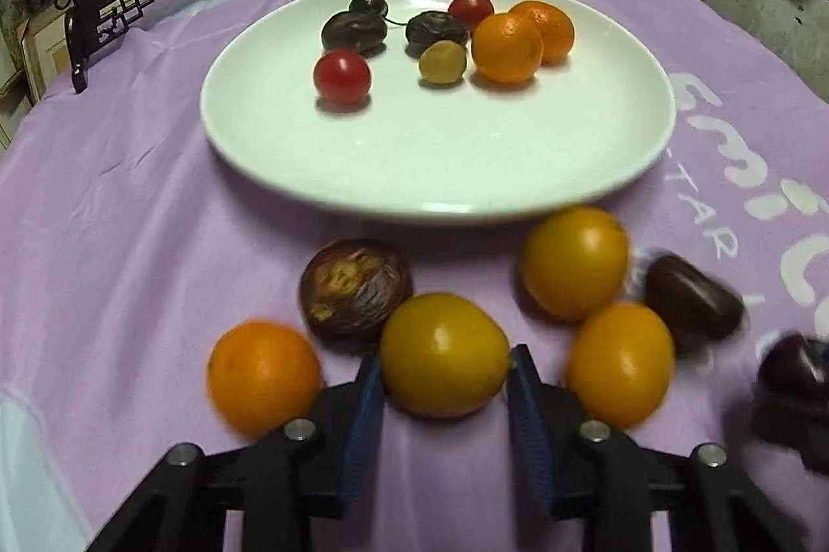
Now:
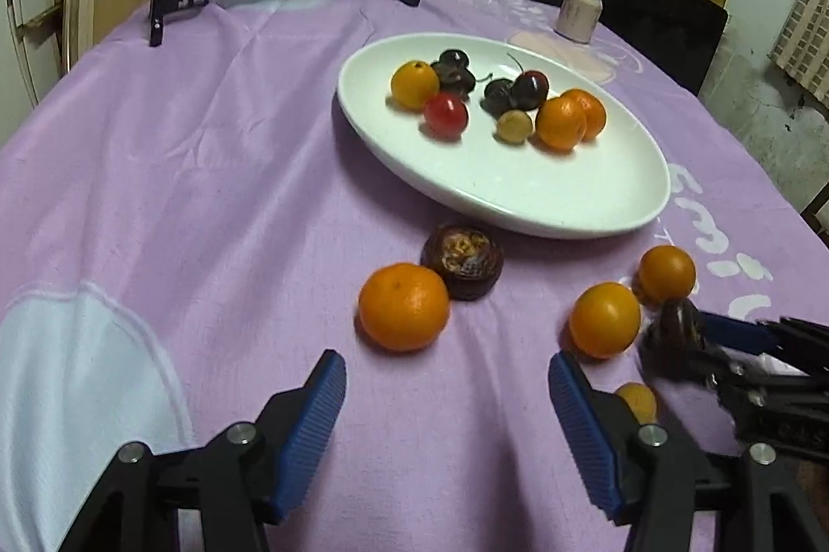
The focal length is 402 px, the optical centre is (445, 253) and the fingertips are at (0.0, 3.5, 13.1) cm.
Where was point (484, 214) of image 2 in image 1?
[387, 217]
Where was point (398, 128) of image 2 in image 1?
[287, 112]
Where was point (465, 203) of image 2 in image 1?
[352, 210]
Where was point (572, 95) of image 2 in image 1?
[522, 9]
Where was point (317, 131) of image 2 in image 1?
[192, 148]
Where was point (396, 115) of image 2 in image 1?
[290, 95]
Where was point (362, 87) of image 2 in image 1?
[241, 77]
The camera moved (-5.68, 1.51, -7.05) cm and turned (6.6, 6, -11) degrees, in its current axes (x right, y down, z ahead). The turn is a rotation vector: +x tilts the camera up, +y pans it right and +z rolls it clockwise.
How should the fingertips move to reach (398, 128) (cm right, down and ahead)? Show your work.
In image 1: (287, 112)
Lens distortion: significant, but it mostly cancels in the depth
Corrected for the turn = (287, 112) rotated by (-6.6, -6, 11) degrees = (270, 126)
Shift in x = 270 - 398 = -128 px
Pixels from centre = 270 - 445 = -175 px
Depth = (focal length * move right - pixels from centre * move ahead) / shift = (402 * (-5.68) - (-175) * (-7.05)) / (-128) = (-2283.36 - 1233.75) / (-128) = -3517.11 / (-128) = 27.5 cm
Right of the camera: about -3.3 cm
Down from the camera: about -8.9 cm
From the fingertips = (right, down, depth) - fingertips = (-3.3, -8.9, 27.5) - (0.0, 3.5, 13.1) = (-3.3, -12.4, 14.4) cm
Between the fingers? no
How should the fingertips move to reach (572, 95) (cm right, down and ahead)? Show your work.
In image 1: (522, 9)
Lens distortion: significant, but it mostly cancels in the depth
Corrected for the turn = (522, 9) rotated by (-6.6, -6, 11) degrees = (513, 86)
Shift in x = 513 - 572 = -59 px
Pixels from centre = 513 - 445 = 68 px
Depth = (focal length * move right - pixels from centre * move ahead) / shift = (402 * (-5.68) - 68 * (-7.05)) / (-59) = (-2283.36 - (-479.4)) / (-59) = -1803.96 / (-59) = 30.6 cm
Right of the camera: about 10.7 cm
Down from the camera: about -13.2 cm
From the fingertips = (right, down, depth) - fingertips = (10.7, -13.2, 30.6) - (0.0, 3.5, 13.1) = (10.7, -16.7, 17.5) cm
Between the fingers? no
